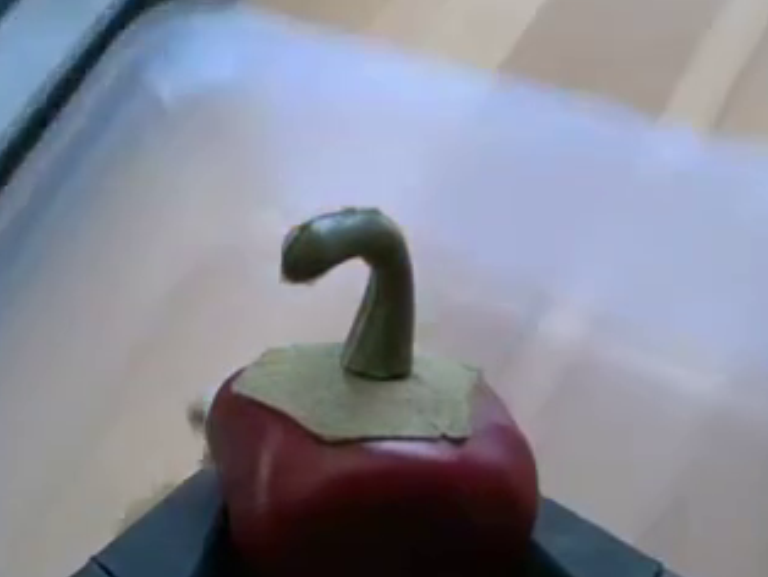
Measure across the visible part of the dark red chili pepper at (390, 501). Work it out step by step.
Real size ≈ 3.3 cm
Edge pixels: (223, 501), (536, 501)
Apparent size = 536 - 223 = 313 px
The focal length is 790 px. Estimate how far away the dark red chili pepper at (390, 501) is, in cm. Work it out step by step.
Depth = focal length × real size / apparent size = 790 × 3.3 / 313 = 8.3 cm
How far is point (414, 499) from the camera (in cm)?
7.8
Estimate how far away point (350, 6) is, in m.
0.261
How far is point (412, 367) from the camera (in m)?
0.094
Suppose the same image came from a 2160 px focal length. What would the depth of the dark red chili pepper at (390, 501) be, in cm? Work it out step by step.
Depth = focal length × real size / apparent size = 2160 × 3.3 / 313 = 22.8 cm
